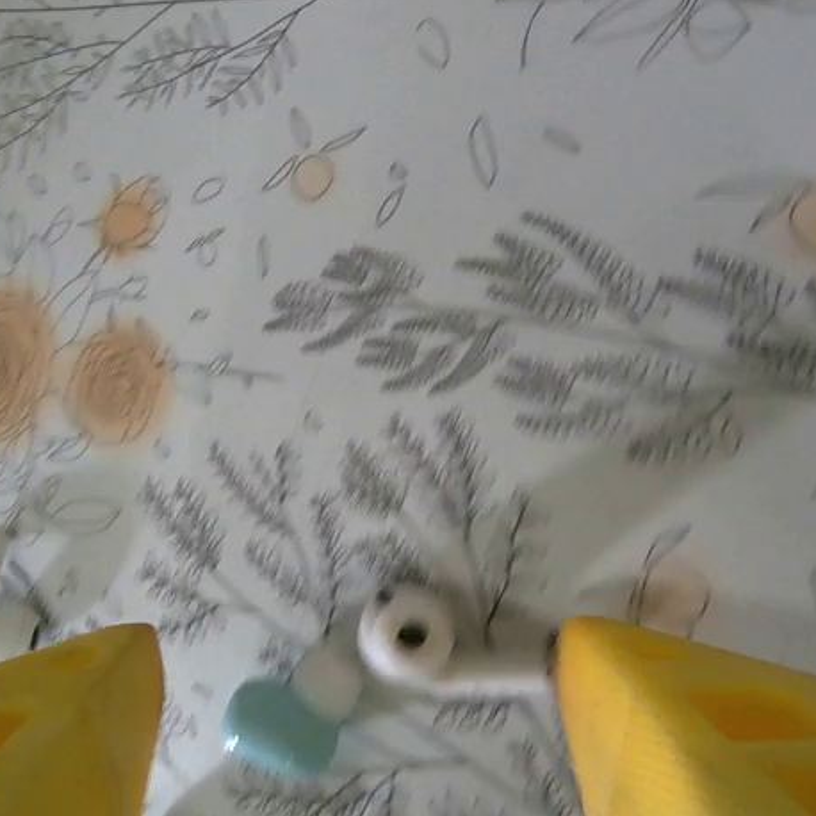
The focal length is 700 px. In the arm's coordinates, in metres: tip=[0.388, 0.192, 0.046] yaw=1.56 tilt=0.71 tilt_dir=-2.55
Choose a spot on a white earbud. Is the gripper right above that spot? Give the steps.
White earbud: pixel (405, 638)
Spot straight below the gripper: (427, 619)
Offset right in the picture ≈ -0.004 m
Offset up in the picture ≈ -0.003 m
Picture right, in the arm's axes = (cos(yaw), sin(yaw)) = (cos(1.56), sin(1.56)) = (0.011, 1.000)
Picture up, in the arm's axes = (-sin(yaw), cos(yaw)) = (-1.000, 0.011)
Move = offset right · picture right + offset up · picture up = -0.004 · (0.011, 1.000) + (-0.003) · (-1.000, 0.011) = (0.003, -0.004) m
Goal = tip + move = (0.388, 0.192) + (0.003, -0.004) = (0.391, 0.188) m
Length of the move = √(0.003² + (-0.004)²) = 0.005 m
Lined up (within 0.02 m)? 0.005 < 0.02, so yes
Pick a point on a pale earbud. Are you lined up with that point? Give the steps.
Pale earbud: pixel (0, 631)
Spot straight below the gripper: (427, 619)
Offset right in the picture ≈ -0.101 m
Offset up in the picture ≈ -0.009 m
Picture right, in the arm's axes = (cos(yaw), sin(yaw)) = (cos(1.56), sin(1.56)) = (0.011, 1.000)
Picture up, in the arm's axes = (-sin(yaw), cos(yaw)) = (-1.000, 0.011)
Move = offset right · picture right + offset up · picture up = -0.101 · (0.011, 1.000) + (-0.009) · (-1.000, 0.011) = (0.008, -0.101) m
Goal = tip + move = (0.388, 0.192) + (0.008, -0.101) = (0.396, 0.091) m
Length of the move = √(0.008² + (-0.101)²) = 0.101 m
Lined up (within 0.02 m)? 0.101 ≥ 0.02, so no
